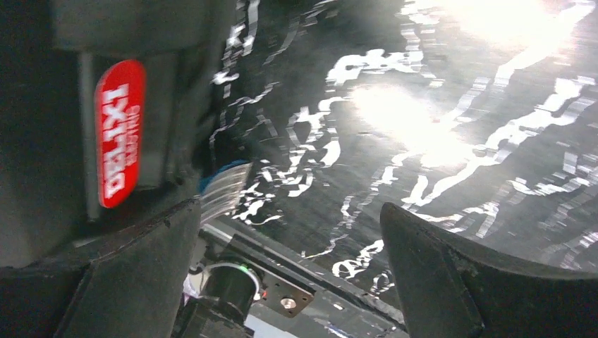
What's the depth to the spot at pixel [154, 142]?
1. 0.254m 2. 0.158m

2

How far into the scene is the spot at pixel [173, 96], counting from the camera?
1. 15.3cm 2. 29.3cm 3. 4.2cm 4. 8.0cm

1

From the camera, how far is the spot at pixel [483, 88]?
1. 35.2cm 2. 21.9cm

2

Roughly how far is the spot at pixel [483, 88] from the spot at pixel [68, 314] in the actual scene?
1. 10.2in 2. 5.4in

1

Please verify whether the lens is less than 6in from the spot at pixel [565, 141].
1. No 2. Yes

1

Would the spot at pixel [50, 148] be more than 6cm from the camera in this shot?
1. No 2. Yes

2

